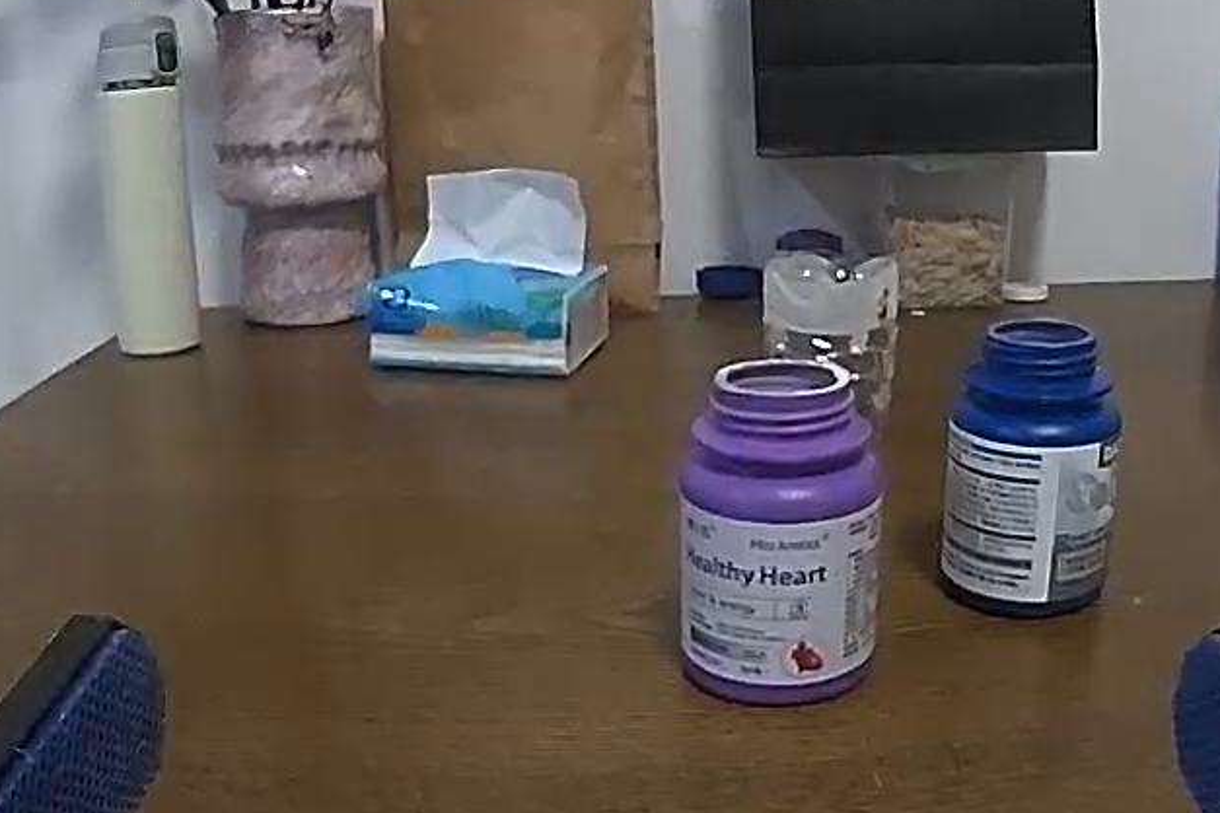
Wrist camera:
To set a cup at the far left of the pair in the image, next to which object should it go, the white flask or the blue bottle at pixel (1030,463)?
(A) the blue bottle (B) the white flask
B
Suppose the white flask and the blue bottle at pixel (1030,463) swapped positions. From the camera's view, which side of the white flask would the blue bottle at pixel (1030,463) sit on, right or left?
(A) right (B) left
B
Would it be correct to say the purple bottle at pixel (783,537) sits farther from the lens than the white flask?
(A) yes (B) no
B
